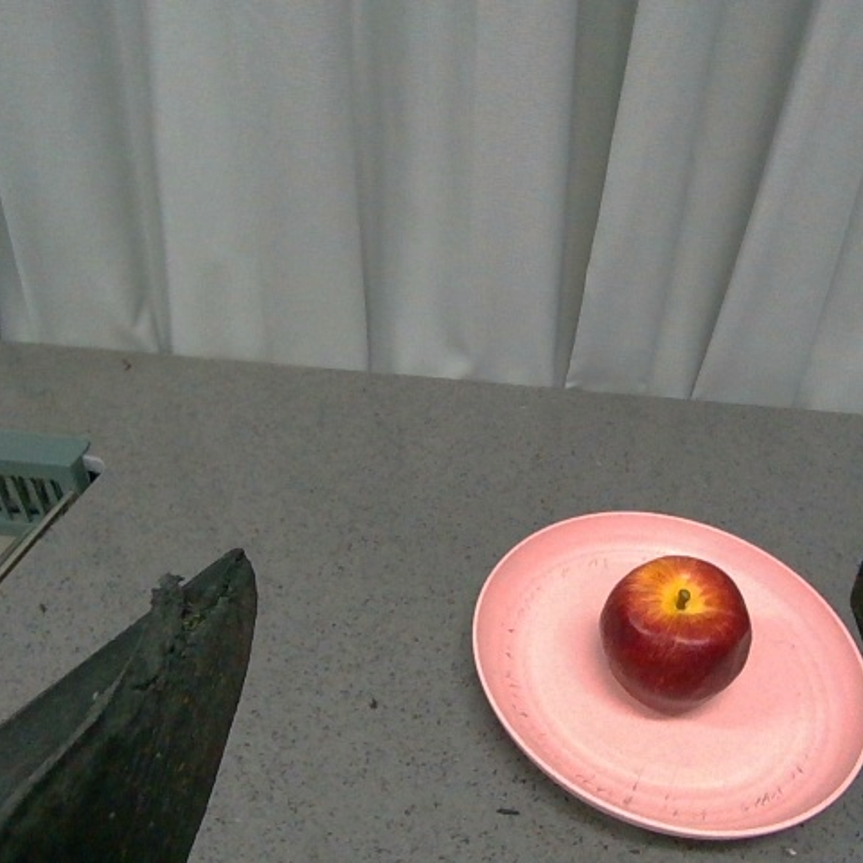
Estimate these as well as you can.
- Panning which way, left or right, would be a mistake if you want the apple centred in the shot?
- left
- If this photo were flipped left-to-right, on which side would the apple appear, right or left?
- left
